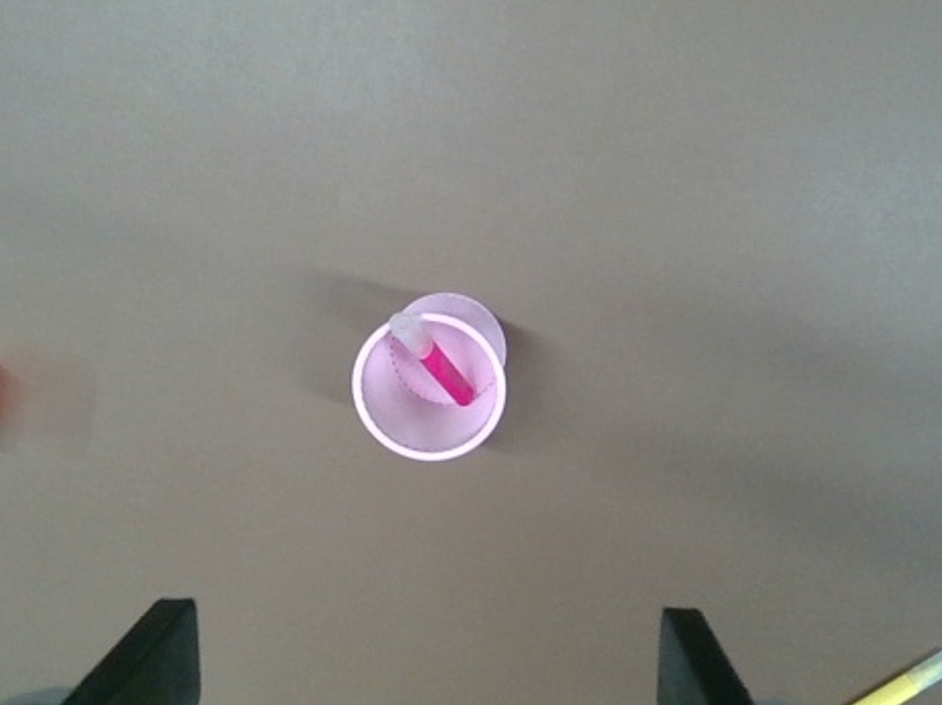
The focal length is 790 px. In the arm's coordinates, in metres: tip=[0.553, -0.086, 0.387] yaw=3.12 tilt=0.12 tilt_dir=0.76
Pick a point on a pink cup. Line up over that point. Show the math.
Pink cup: at (431, 419)
Going straight down, the gripper lands at: (505, 376)
Gap right in the picture ≈ -0.053 m
Gap up in the picture ≈ -0.040 m
Picture right, in the arm's axes = (cos(yaw), sin(yaw)) = (cos(3.12), sin(3.12)) = (-1.000, 0.022)
Picture up, in the arm's axes = (-sin(yaw), cos(yaw)) = (-0.022, -1.000)
Move = gap right × picture right + gap up × picture up = -0.053 × (-1.000, 0.022) + (-0.040) × (-0.022, -1.000) = (0.054, 0.039) m
New position = tip + move = (0.553, -0.086) + (0.054, 0.039) = (0.607, -0.047) m
Length of the move = √(0.054² + 0.039²) = 0.067 m
Lined up before moving (within 0.02 m)? 0.067 ≥ 0.02, so no
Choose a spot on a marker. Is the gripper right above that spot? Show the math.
Marker: at (443, 366)
Going straight down, the gripper lands at: (505, 376)
Gap right in the picture ≈ -0.041 m
Gap up in the picture ≈ 0.000 m
Picture right, in the arm's axes = (cos(yaw), sin(yaw)) = (cos(3.12), sin(3.12)) = (-1.000, 0.022)
Picture up, in the arm's axes = (-sin(yaw), cos(yaw)) = (-0.022, -1.000)
Move = gap right × picture right + gap up × picture up = -0.041 × (-1.000, 0.022) + 0.000 × (-0.022, -1.000) = (0.041, -0.001) m
New position = tip + move = (0.553, -0.086) + (0.041, -0.001) = (0.594, -0.087) m
Length of the move = √(0.041² + (-0.001)²) = 0.041 m
Lined up (within 0.02 m)? 0.041 ≥ 0.02, so no
